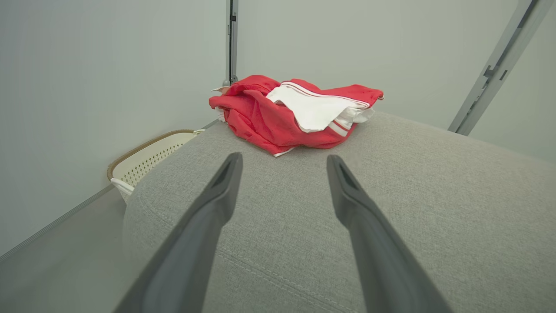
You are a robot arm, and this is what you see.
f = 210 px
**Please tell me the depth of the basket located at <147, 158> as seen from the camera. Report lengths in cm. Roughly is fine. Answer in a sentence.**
The camera is separated from the basket located at <147, 158> by 67 centimetres.

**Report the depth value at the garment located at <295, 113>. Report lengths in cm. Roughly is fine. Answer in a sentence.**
Measured from the camera, the garment located at <295, 113> is 31 centimetres away.

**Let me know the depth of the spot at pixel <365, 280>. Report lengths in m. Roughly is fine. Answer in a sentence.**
Measured from the camera, the spot at pixel <365, 280> is 0.07 metres away.

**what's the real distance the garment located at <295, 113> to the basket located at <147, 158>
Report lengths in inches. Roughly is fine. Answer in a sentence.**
The vector from the garment located at <295, 113> to the basket located at <147, 158> has a length of 23 inches.

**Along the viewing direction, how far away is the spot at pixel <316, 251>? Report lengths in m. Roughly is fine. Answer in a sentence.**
The depth of the spot at pixel <316, 251> is 0.22 metres.

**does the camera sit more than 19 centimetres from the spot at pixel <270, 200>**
yep

